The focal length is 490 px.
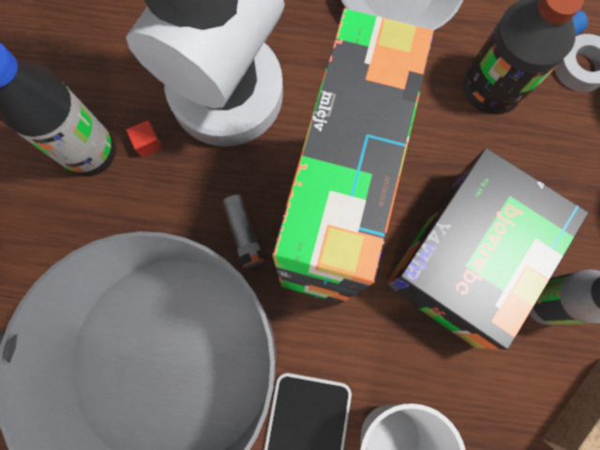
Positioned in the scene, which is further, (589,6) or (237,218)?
(589,6)

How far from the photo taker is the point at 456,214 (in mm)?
421

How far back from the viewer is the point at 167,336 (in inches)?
18.36

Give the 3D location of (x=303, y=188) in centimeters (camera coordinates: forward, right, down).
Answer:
(28.1, 0.2, -2.1)

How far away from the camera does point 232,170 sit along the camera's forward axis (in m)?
0.51

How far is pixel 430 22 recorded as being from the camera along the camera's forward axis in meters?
0.53

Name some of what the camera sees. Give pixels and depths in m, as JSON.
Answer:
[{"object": "box", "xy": [487, 251], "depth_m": 0.414}, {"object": "cube", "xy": [144, 139], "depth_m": 0.489}, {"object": "bottle", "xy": [520, 53], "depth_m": 0.425}]

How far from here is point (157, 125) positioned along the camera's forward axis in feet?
1.70

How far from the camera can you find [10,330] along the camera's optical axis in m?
0.36

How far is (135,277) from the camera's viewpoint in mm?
478

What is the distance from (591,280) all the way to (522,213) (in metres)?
0.07

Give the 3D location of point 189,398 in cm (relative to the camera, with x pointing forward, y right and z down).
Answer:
(45.4, -10.2, 16.1)

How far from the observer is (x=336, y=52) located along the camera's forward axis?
30.0cm

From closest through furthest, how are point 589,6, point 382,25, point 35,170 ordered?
point 382,25
point 35,170
point 589,6

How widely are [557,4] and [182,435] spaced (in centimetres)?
48.5

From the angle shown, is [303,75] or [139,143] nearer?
[139,143]

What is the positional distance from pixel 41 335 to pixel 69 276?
5.6cm

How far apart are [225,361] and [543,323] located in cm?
30.8
